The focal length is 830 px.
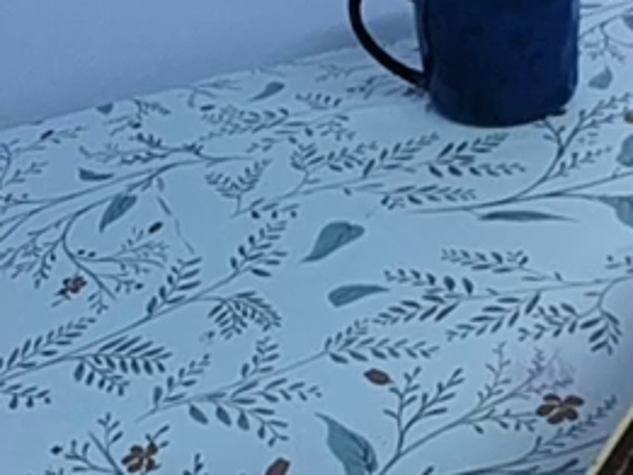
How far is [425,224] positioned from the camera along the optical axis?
35.5 centimetres

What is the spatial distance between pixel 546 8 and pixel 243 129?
0.179 m

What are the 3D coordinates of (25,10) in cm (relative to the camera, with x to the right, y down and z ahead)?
(-18.7, -14.1, 49.1)

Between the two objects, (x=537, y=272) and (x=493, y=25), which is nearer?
(x=537, y=272)

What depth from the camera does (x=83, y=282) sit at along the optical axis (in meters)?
0.359

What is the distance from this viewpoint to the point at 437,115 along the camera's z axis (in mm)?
434

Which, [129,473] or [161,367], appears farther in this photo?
[161,367]

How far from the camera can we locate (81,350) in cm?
32.1

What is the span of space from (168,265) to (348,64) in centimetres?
20.9

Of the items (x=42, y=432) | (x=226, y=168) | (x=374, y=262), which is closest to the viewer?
(x=42, y=432)

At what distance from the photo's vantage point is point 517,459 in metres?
0.245

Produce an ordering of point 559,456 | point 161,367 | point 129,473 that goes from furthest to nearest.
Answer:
point 161,367
point 129,473
point 559,456

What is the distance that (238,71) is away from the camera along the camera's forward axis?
1.790 feet

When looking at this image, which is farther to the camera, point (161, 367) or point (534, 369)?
point (161, 367)

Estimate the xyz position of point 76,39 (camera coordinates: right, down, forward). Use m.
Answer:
(-0.156, -0.125, 0.509)

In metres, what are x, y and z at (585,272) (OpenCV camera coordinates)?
(0.105, 0.015, 0.311)

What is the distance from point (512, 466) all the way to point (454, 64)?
22.1cm

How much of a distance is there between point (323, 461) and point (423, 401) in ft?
0.131

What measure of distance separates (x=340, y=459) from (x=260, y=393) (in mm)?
43

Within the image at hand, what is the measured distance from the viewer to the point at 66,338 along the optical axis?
0.329 meters

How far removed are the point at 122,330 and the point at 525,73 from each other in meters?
0.226

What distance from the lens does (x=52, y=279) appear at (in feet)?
1.200

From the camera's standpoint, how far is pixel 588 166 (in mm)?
371
